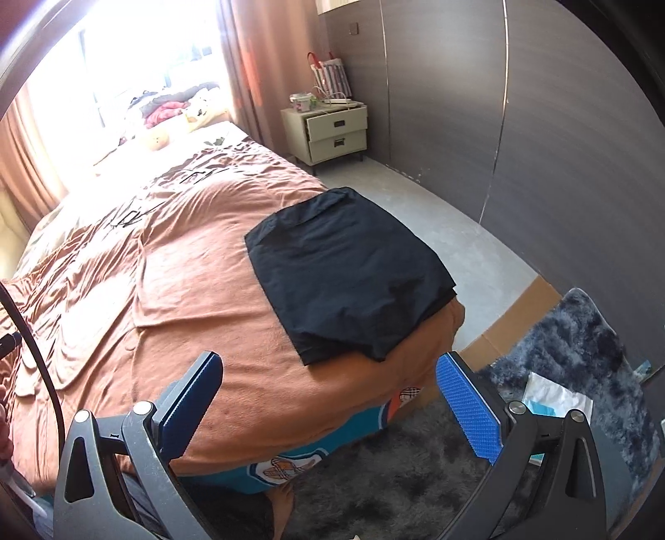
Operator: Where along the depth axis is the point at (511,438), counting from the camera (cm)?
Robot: About 6.2 cm.
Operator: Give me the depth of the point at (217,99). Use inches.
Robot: About 54.0 in.
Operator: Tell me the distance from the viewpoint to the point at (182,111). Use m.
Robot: About 1.292 m.
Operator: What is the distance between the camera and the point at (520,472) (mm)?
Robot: About 46 mm.
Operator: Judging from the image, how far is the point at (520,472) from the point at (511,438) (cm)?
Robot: About 1.7 cm.
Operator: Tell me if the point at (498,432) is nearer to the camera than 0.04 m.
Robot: No.
